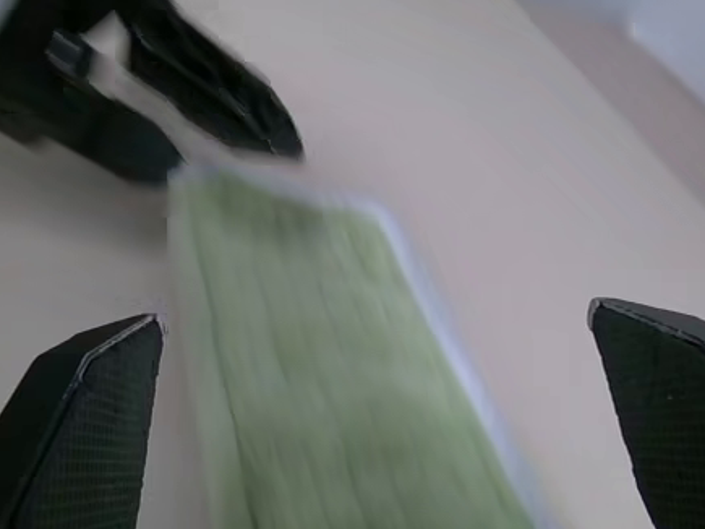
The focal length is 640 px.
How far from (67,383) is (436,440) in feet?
0.530

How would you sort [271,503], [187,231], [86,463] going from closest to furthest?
[86,463] → [271,503] → [187,231]

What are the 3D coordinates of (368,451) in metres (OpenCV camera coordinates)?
(0.005, 0.059, 0.198)

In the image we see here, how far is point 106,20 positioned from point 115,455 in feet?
0.559

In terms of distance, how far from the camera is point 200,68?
0.218 meters

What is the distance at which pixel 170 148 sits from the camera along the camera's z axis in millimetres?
235

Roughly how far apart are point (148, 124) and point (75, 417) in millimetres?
174

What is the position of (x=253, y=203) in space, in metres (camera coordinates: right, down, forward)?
(-0.041, -0.025, 0.264)

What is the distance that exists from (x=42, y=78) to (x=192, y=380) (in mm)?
100

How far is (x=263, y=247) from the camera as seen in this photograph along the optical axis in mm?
248

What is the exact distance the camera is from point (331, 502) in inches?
7.06

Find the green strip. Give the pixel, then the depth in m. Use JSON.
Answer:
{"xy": [323, 442], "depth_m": 0.194}

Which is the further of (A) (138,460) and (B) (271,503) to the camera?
(B) (271,503)

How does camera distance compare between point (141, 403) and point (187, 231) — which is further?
point (187, 231)

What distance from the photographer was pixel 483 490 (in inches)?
7.99

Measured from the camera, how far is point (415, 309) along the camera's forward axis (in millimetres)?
259

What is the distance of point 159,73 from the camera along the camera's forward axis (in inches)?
8.59

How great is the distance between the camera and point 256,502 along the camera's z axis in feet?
0.565
